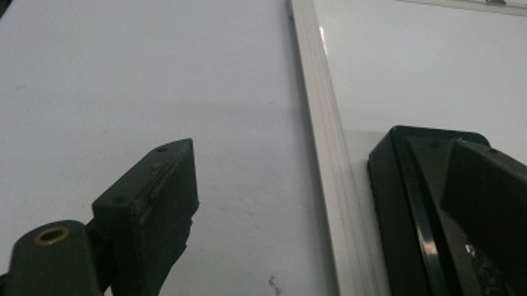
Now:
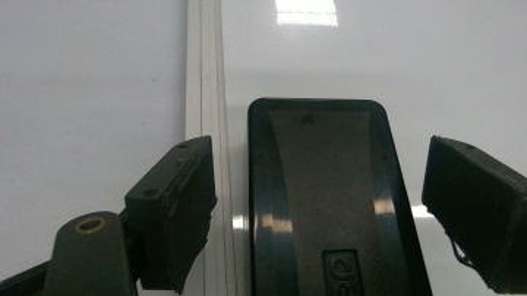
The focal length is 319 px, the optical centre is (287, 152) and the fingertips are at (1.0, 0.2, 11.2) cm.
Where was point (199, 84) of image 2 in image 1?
[320, 110]
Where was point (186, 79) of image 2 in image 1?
[309, 106]
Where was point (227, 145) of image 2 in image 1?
[349, 162]
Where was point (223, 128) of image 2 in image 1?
[342, 147]
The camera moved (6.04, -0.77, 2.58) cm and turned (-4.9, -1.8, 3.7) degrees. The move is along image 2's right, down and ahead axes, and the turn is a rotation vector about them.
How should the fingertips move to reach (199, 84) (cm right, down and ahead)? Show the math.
In image 1: (320, 110)
Lens distortion: small
With the camera's turn undone = (320, 110) rotated by (4.9, 1.8, -3.7) degrees = (327, 79)
Shift in x = 327 − 199 = 128 px
Pixels from centre = 327 − 287 = 40 px
Depth = (focal length × move right − pixels from centre × move ahead) / shift = (319 × 6.04 − 40 × 2.58) / 128 = (1926.76 − 103.2) / 128 = 1823.56 / 128 = 14.2 cm
Right of the camera = (x − centre x) × depth / focal length = (199 − 287) × 14.2 / 319 = -3.9 cm
Down from the camera = (y − centre y) × depth / focal length = (84 − 152) × 14.2 / 319 = -3.0 cm
Offset = (right, down, depth) − fingertips = (-3.9, -3.0, 14.2) − (1.0, 0.2, 11.2) = (-4.9, -3.2, 3.0) cm
Between the fingers? no
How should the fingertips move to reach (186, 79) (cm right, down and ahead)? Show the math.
In image 1: (309, 106)
Lens distortion: small
With the camera's turn undone = (309, 106) rotated by (4.9, 1.8, -3.7) degrees = (316, 76)
Shift in x = 316 − 186 = 130 px
Pixels from centre = 316 − 287 = 29 px
Depth = (focal length × move right − pixels from centre × move ahead) / shift = (319 × 6.04 − 29 × 2.58) / 130 = (1926.76 − 74.82) / 130 = 1851.94 / 130 = 14.2 cm
Right of the camera = (x − centre x) × depth / focal length = (186 − 287) × 14.2 / 319 = -4.5 cm
Down from the camera = (y − centre y) × depth / focal length = (79 − 152) × 14.2 / 319 = -3.2 cm
Offset = (right, down, depth) − fingertips = (-4.5, -3.2, 14.2) − (1.0, 0.2, 11.2) = (-5.5, -3.4, 3.0) cm
Between the fingers? no
